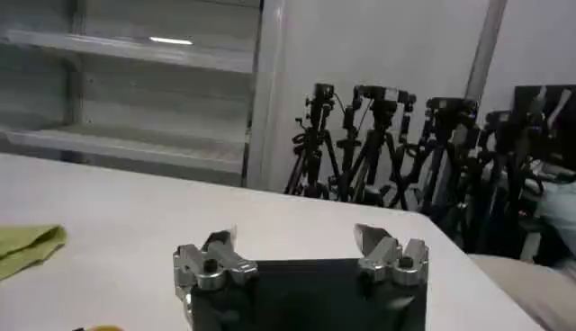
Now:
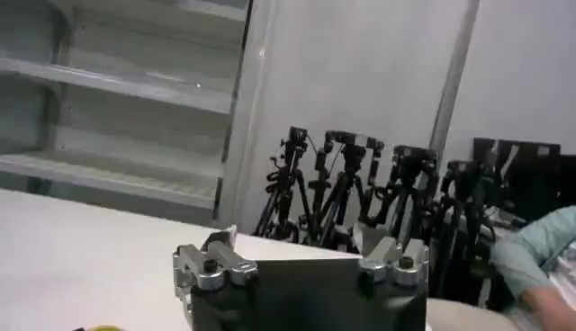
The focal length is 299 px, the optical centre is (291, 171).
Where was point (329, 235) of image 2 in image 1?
[360, 196]
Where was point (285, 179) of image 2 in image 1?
[313, 139]
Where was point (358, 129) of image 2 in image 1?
[386, 85]
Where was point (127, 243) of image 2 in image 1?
[161, 204]
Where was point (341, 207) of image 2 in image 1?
[372, 166]
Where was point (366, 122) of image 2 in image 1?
[395, 76]
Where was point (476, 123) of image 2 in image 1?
[518, 69]
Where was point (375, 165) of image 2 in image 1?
[407, 121]
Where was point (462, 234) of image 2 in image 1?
[502, 191]
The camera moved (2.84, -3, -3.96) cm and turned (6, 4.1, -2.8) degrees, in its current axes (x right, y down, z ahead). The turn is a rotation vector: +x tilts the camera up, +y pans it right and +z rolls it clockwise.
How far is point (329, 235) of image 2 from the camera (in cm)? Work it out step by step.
Match in image 1: (360, 196)
Lens distortion: small
With the camera's turn undone = (360, 196) rotated by (-6, -4.1, 2.8) degrees = (337, 230)
Parallax in x = 337 - 329 = 8 px, too small to triangulate
Depth by eye: about 129.1 cm
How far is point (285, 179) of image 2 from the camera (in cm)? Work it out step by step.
Match in image 1: (313, 139)
Lens distortion: small
With the camera's turn undone = (313, 139) rotated by (-6, -4.1, 2.8) degrees = (292, 171)
Parallax in y = 171 - 179 = -8 px, too small to triangulate
Depth by eye: about 119.4 cm
